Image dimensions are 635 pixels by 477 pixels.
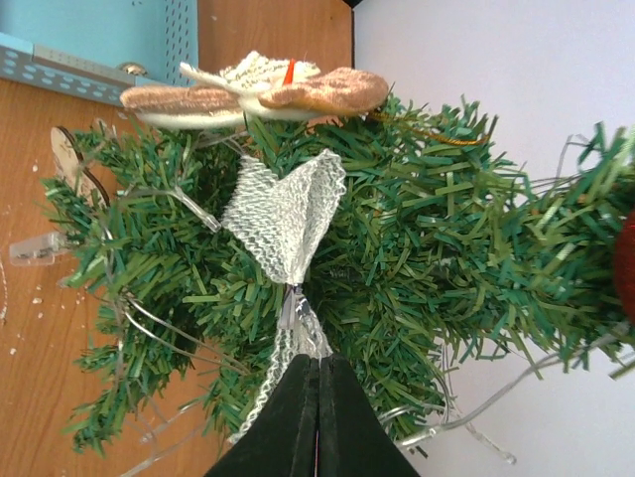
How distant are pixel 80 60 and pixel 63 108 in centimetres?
8.4

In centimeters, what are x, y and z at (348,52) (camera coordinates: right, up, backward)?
(6.2, 35.9, -75.4)

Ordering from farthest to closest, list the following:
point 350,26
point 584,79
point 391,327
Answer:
point 350,26, point 584,79, point 391,327

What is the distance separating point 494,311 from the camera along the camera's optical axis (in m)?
0.141

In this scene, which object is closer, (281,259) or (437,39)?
(281,259)

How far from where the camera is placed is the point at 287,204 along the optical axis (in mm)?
125

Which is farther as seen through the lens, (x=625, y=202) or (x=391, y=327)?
(x=391, y=327)

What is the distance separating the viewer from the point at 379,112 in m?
0.156

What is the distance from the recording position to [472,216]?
0.133 m

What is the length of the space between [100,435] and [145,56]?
42.0cm

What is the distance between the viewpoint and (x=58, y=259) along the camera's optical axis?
369 mm

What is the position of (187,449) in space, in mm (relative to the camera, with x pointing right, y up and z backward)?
(-141, -231, -417)

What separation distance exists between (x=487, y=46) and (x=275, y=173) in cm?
54.6

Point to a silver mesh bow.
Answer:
[283, 213]

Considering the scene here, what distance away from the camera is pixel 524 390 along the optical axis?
0.445 m

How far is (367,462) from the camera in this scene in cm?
5.2

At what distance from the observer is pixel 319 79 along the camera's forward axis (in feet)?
0.487

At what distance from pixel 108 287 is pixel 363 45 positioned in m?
0.756
